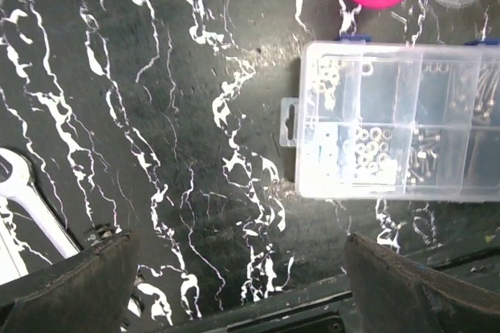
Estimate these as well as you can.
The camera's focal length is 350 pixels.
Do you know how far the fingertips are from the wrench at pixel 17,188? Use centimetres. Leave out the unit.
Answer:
32.0
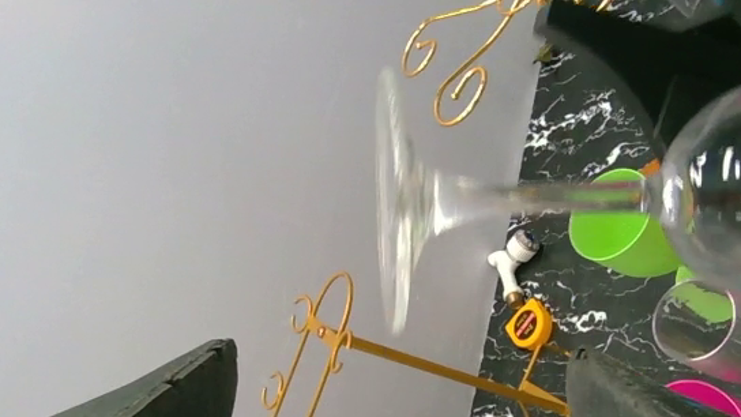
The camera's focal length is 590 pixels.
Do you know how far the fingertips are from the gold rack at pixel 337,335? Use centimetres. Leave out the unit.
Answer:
32.3
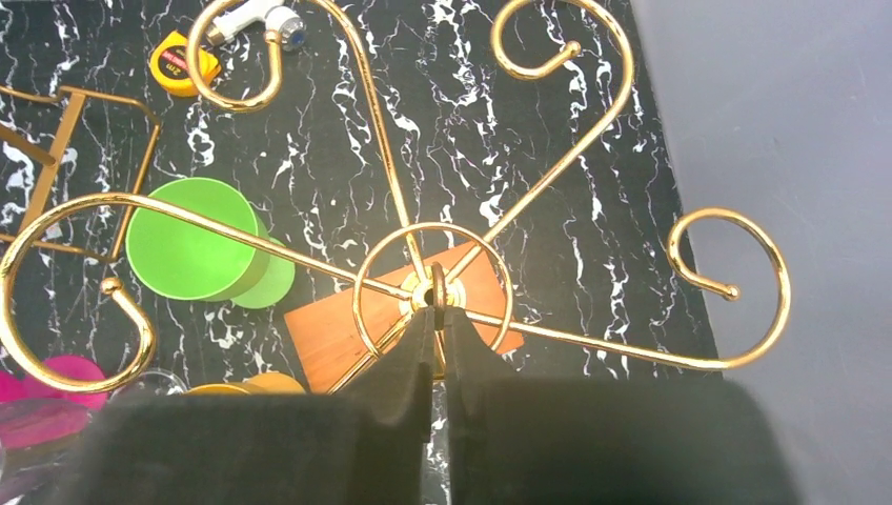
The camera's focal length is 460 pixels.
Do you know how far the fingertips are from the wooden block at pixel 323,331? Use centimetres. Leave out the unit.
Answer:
33.3
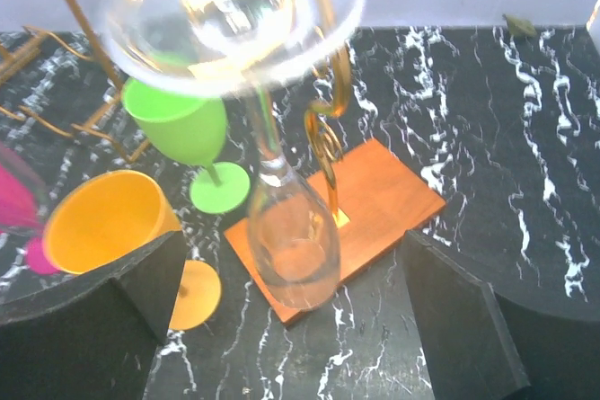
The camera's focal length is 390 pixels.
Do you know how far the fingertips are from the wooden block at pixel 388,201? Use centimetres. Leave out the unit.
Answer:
29.2
